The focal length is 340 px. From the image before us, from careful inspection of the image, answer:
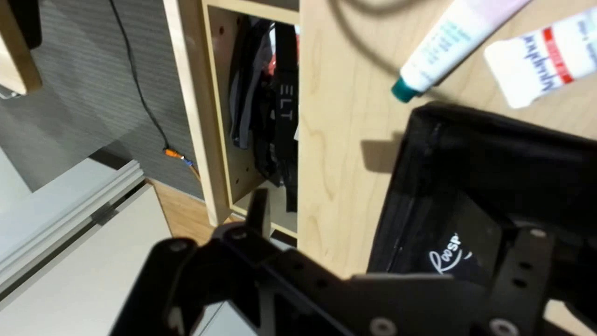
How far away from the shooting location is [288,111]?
1.501ft

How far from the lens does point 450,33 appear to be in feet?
0.454

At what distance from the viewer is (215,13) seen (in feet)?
1.240

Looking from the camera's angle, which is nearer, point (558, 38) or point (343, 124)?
point (558, 38)

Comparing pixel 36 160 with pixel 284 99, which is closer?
pixel 284 99

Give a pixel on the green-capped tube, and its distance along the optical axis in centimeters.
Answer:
(436,56), 14.5 centimeters

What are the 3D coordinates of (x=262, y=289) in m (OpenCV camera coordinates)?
(-0.011, 0.034, 0.095)

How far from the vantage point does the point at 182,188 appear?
190.7cm

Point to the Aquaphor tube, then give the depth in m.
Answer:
[545, 60], 0.127 m

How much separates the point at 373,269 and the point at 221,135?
1.009 feet

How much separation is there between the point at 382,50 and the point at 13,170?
3500mm

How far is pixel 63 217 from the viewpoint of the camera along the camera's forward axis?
164.2 cm

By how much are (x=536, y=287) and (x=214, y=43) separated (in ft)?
1.274

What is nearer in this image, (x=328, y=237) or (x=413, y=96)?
(x=413, y=96)

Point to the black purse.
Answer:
(467, 177)

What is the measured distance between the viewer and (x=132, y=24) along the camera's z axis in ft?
4.382

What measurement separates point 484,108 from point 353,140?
0.239 feet

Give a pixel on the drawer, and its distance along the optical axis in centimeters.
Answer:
(205, 116), 43.7 centimeters

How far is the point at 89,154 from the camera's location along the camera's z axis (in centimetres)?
216.5

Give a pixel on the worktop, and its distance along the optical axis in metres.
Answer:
(333,187), 0.241 metres

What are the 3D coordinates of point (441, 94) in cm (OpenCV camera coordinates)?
(6.9, -3.6, 16.7)

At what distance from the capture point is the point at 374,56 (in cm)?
17.1
